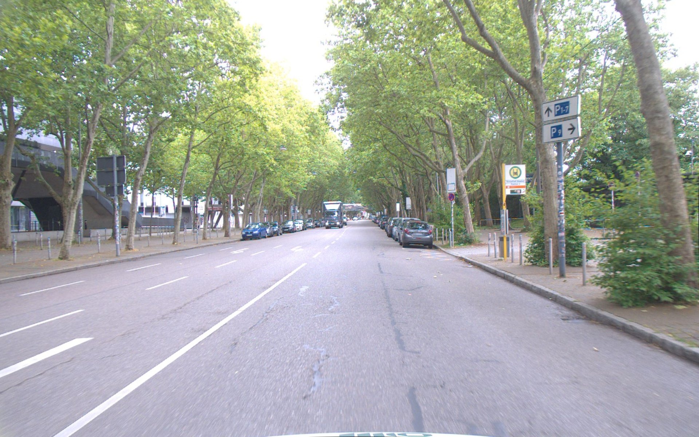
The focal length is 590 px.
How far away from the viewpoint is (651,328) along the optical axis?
832 centimetres

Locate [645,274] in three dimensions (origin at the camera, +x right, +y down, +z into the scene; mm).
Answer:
(4722, 922, 9574)

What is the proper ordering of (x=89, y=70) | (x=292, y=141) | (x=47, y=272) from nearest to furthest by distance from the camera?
(x=47, y=272) → (x=89, y=70) → (x=292, y=141)

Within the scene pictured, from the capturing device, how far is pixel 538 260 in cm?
1753

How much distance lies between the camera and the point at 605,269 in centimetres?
1050

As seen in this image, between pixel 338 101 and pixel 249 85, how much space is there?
27.3 feet

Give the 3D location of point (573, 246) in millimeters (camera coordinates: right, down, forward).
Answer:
(6347, 880, 17101)

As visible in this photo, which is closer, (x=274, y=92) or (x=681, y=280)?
(x=681, y=280)

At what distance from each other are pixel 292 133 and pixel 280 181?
23.1 metres

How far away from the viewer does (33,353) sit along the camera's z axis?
7234 mm

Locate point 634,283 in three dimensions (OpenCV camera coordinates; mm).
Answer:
(4637, 1086, 9773)

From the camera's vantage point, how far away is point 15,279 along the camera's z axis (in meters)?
18.6

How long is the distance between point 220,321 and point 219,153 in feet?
127

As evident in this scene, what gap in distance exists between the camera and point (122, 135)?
45.1 meters

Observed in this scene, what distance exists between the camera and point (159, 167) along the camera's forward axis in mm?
48554

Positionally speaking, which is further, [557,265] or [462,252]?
[462,252]

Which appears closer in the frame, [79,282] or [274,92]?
[79,282]

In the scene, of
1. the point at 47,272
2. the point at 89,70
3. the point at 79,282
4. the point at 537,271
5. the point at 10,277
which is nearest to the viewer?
the point at 537,271

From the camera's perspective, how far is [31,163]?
4568cm

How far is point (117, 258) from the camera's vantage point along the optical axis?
27.5 m

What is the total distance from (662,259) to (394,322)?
5227 millimetres

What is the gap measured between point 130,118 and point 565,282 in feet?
132

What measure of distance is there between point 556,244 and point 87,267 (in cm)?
1775
